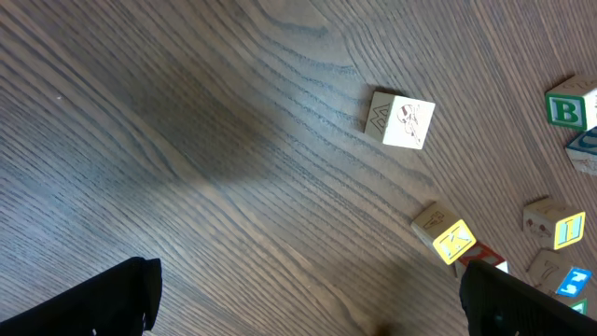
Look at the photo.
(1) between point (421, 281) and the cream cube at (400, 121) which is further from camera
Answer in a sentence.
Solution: Point (421, 281) is farther.
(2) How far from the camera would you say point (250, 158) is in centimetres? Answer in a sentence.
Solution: Point (250, 158) sits about 20.6 centimeters away.
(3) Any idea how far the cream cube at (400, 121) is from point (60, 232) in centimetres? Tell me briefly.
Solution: Roughly 22.8 centimeters.
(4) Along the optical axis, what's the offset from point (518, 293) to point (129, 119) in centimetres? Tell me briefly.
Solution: 11.1 centimeters more distance.
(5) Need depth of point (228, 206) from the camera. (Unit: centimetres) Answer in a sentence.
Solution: Its depth is about 21.3 centimeters.
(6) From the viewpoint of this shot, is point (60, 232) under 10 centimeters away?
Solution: no
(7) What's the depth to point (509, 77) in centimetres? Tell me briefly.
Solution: About 23.2 centimeters from the camera.
